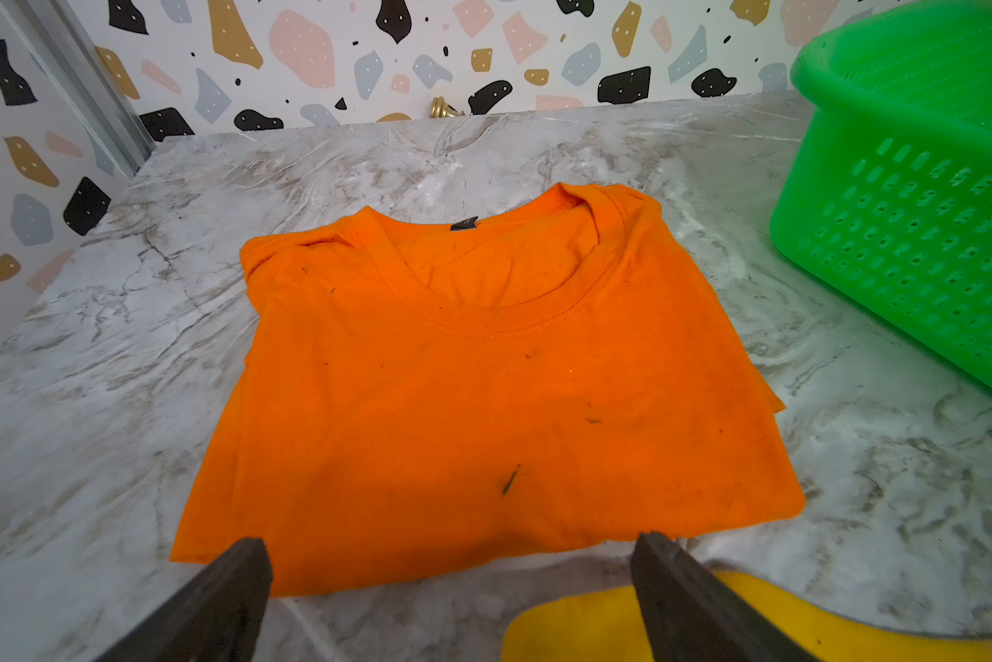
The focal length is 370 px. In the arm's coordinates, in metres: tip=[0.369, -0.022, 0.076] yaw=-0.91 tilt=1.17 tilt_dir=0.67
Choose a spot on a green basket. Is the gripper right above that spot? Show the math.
Green basket: pixel (882, 215)
Where the gripper would land: (457, 592)
Error right in the picture ≈ 0.209 m
Error up in the picture ≈ 0.137 m
Picture right, in the arm's axes = (cos(yaw), sin(yaw)) = (cos(-0.91), sin(-0.91)) = (0.614, -0.790)
Picture up, in the arm's axes = (-sin(yaw), cos(yaw)) = (0.790, 0.614)
Move = error right * picture right + error up * picture up = 0.209 * (0.614, -0.790) + 0.137 * (0.790, 0.614) = (0.237, -0.081) m
New position = tip + move = (0.369, -0.022) + (0.237, -0.081) = (0.606, -0.103) m
Length of the move = sqrt(0.237^2 + (-0.081)^2) = 0.250 m
Lined up (within 0.02 m)? 0.250 >= 0.02, so no
